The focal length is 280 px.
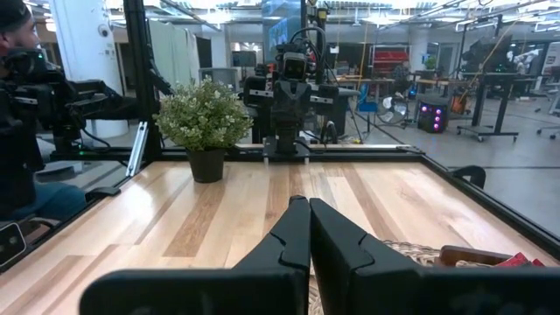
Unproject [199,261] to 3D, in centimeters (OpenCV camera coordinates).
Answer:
(-10.8, 13.5, 37.7)

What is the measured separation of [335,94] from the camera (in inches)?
22.83

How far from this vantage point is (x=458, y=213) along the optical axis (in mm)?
500

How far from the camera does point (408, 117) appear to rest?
4265 millimetres

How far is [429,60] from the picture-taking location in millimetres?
4040

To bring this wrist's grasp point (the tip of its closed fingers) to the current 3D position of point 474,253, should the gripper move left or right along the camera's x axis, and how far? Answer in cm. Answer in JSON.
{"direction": "right", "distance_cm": 18.1}

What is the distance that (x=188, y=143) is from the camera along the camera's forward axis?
0.549 metres

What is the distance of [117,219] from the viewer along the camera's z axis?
477mm

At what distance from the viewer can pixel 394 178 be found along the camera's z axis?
0.652 meters

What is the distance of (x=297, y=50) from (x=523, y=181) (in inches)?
124.23

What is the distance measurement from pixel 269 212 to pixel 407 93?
415.9 cm

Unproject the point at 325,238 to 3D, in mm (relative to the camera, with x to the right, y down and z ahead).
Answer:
(12, 22, 78)

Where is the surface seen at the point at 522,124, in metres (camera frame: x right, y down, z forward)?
(3.404, -0.489, 3.963)

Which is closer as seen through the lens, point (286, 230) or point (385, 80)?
point (286, 230)

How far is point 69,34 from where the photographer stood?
288.9 cm

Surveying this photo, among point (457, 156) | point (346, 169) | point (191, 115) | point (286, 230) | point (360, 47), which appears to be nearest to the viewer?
point (286, 230)

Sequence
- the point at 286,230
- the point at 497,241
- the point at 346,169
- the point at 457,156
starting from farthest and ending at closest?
1. the point at 457,156
2. the point at 346,169
3. the point at 497,241
4. the point at 286,230

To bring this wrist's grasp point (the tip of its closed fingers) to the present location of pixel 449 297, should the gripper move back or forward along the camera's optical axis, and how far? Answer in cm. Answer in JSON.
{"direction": "back", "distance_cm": 7.3}

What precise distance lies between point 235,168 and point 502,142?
14.446ft

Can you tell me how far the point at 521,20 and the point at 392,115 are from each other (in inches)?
78.21

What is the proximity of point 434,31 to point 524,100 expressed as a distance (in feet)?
5.120

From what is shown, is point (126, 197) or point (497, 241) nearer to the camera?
point (497, 241)

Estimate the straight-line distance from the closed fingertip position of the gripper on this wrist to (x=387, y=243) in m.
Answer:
0.346

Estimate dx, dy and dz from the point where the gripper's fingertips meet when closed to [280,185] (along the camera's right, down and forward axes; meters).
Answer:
(-0.012, 0.038, 0.499)

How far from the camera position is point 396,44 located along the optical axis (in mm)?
4007

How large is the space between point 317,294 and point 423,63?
4514 mm
